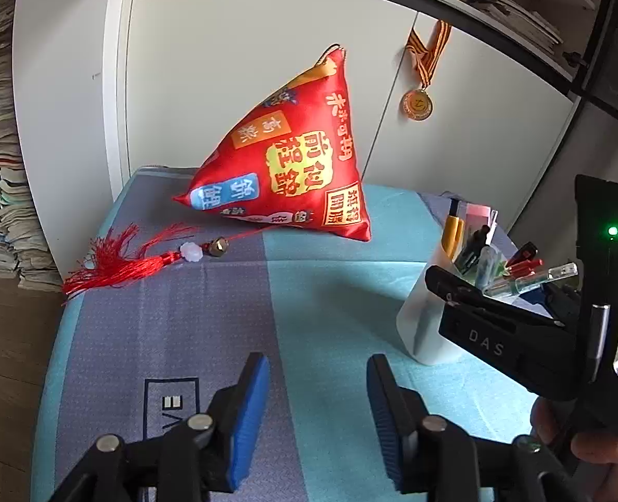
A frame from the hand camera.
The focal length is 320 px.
camera range to the cup at [424, 325] (centimetres): 23.4
direct distance the cup at [424, 325]–the hanging medal at [418, 101] (centimetres): 50.8
depth of the hanging medal at [418, 101] (centimetres): 56.6
the red triangular cushion at [283, 162] distance from the red tassel at [112, 266] (centimetres): 17.8
distance from camera to the red tassel at [112, 266] (centimetres): 24.8
the red triangular cushion at [283, 162] range from camera (centimetres): 26.3
measured distance point [109, 253] to point [466, 424] (centimetres): 35.0
